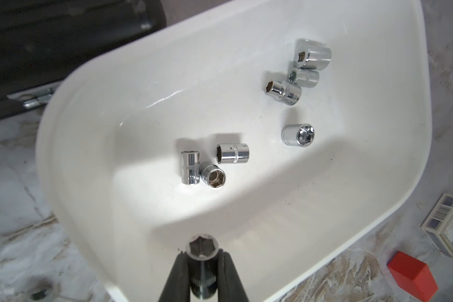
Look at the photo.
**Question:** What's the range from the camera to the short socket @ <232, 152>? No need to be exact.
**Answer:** approximately 6 in

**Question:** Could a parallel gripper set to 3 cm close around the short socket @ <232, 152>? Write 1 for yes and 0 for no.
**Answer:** 1

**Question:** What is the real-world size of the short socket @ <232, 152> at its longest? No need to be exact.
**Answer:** approximately 1 in

